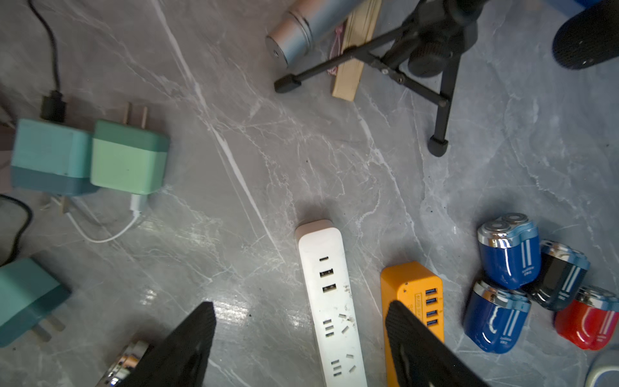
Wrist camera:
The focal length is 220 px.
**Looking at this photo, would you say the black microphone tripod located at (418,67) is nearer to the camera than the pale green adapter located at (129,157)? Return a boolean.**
true

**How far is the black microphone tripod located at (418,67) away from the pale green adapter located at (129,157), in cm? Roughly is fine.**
21 centimeters

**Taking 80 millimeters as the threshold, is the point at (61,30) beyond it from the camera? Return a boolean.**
true

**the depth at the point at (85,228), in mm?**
182 millimeters

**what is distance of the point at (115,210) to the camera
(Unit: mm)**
184 millimeters

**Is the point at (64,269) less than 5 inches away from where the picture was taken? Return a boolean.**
false

